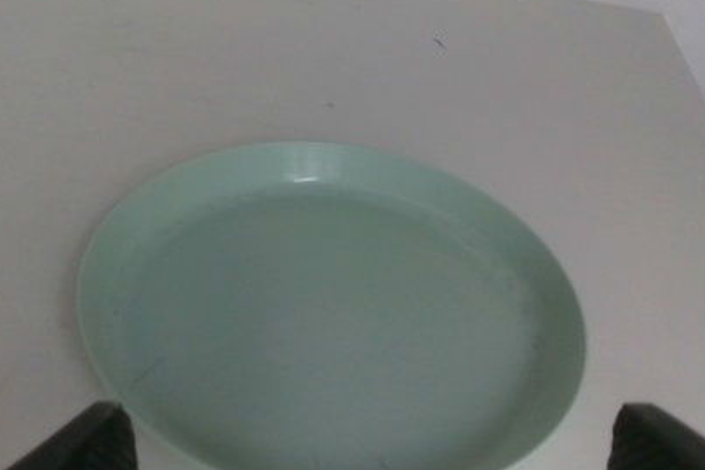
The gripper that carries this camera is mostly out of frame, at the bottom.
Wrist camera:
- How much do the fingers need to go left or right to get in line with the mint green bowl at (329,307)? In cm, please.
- Left: 1.0 centimeters
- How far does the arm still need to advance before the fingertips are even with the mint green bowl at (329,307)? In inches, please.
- 7.4 inches
